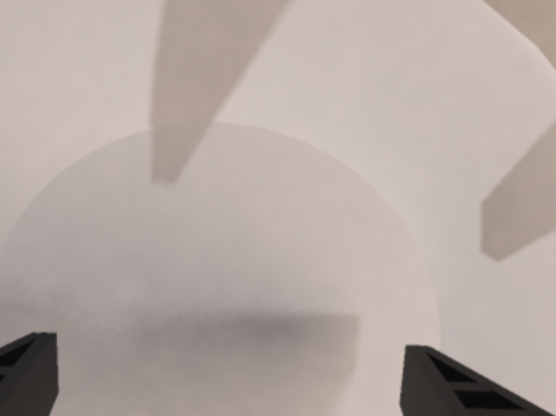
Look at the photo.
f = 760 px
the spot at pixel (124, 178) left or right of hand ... left
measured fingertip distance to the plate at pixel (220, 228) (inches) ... 1.2
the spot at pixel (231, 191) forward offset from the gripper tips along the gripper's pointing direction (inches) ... 0.8
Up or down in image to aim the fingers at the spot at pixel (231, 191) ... up
